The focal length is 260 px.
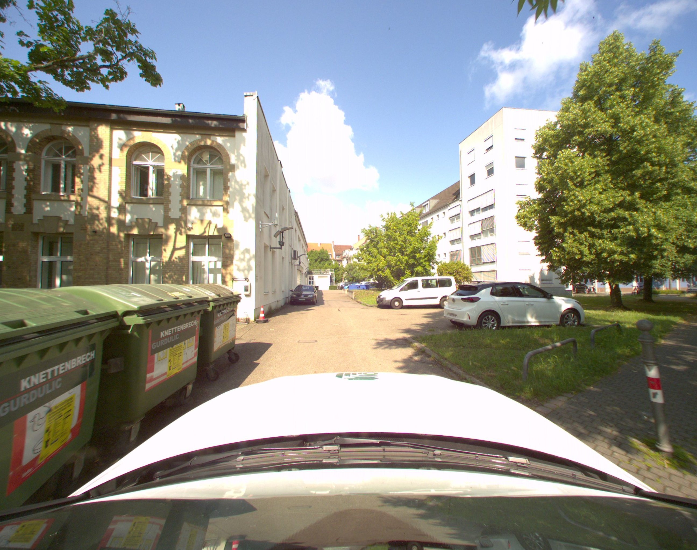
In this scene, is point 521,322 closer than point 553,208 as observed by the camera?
Yes

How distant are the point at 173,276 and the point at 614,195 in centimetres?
1987

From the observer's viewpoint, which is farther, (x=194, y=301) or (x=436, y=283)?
(x=436, y=283)

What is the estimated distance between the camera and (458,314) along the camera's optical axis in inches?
305

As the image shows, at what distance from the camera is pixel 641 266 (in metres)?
11.0

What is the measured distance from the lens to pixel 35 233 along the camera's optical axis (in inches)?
383

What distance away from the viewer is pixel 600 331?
249 inches

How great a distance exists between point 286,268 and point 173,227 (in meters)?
9.11

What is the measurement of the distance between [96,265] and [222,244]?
442 centimetres

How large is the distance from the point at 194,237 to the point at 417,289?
11815mm

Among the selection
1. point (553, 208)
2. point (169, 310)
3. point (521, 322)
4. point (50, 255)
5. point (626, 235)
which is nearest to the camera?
point (169, 310)

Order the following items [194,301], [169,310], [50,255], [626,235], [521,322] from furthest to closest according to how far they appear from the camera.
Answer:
1. [626,235]
2. [50,255]
3. [521,322]
4. [194,301]
5. [169,310]

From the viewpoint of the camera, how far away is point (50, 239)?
385 inches

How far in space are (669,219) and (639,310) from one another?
12.8 feet

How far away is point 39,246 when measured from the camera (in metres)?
9.72

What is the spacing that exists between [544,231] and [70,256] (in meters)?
23.6

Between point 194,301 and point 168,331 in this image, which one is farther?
point 194,301

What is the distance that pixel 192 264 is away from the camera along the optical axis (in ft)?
34.0

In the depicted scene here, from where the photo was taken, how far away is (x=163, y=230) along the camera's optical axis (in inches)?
405

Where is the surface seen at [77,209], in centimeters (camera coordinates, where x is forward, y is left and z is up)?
(992, 1049, 242)

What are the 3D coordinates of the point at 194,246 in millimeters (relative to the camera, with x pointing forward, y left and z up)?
(10427, 6356, 1056)

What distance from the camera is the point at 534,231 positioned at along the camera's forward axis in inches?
600

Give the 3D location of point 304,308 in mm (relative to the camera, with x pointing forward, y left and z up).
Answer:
(16247, 3023, -2141)
